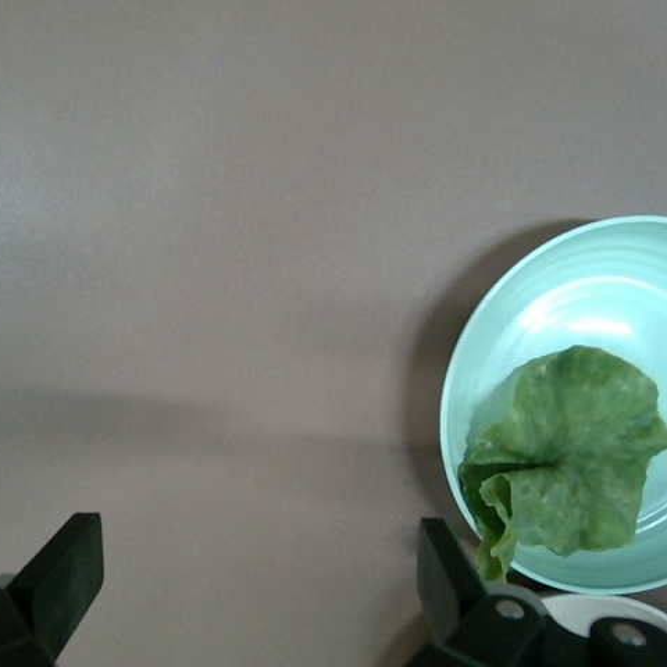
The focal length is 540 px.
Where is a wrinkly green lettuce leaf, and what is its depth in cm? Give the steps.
Location: (563, 441)
Edges: (535, 358), (586, 547)
Apparent size = sqrt((586 - 535)^2 + (547 - 358)^2) = 196 px
Physical size: about 10.9 cm
Depth = focal length * physical size / apparent size = 540 * 10.9 / 196 = 30.0 cm
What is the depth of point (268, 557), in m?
0.293
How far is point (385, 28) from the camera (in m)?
0.265
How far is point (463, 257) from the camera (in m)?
0.282
